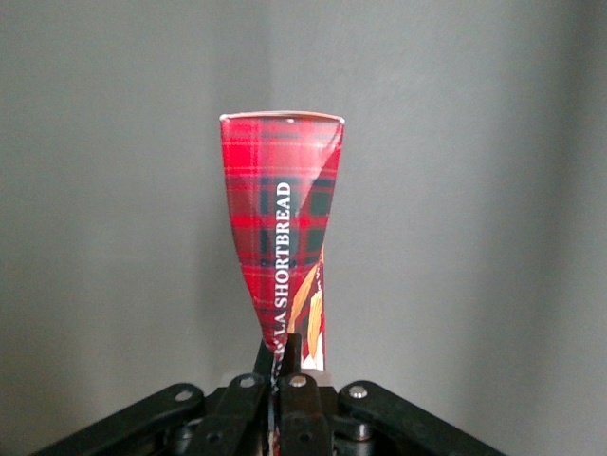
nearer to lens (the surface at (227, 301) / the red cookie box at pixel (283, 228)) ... The red cookie box at pixel (283, 228)
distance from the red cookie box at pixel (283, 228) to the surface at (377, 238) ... 31.5 cm
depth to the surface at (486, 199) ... 42.1 cm
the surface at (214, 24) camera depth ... 38.6 cm
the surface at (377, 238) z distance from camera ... 41.9 cm
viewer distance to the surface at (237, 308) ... 41.9 cm
